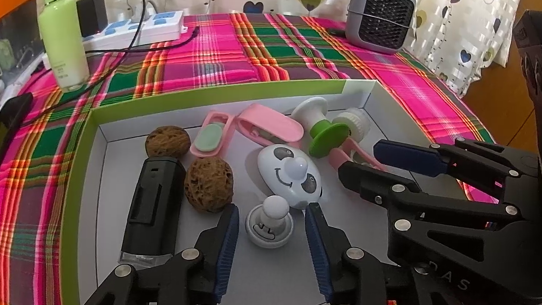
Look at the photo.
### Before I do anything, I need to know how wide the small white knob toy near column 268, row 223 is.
About 1.0 in.

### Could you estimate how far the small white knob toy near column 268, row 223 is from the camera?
About 4.3 in.

